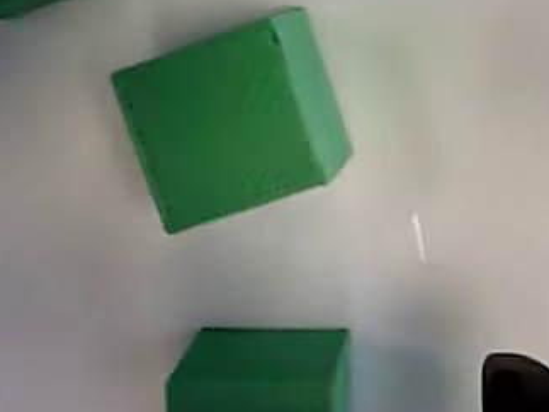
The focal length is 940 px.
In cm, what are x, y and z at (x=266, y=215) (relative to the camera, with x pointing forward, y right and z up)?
(12.6, -0.1, -0.1)

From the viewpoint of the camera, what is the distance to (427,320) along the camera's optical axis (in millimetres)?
124

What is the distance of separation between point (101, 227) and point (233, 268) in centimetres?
2.0

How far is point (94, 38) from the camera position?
0.126 meters

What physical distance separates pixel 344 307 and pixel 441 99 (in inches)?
1.21

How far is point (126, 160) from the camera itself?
0.420 ft

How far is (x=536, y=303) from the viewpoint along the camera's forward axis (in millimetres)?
122

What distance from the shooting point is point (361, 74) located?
12.1cm

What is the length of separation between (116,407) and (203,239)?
0.030 meters

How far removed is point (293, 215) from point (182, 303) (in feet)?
0.067

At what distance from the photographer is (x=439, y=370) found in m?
0.125

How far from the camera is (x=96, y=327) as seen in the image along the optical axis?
13.3 centimetres

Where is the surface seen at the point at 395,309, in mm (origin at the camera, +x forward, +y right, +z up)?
(125, 16, -14)

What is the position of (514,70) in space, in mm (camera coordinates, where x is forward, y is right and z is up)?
(118, 31, 18)

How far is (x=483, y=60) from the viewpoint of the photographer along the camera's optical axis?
11.8 cm

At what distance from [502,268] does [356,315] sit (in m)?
0.021

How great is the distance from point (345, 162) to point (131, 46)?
34 mm

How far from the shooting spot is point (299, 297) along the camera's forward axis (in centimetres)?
12.7
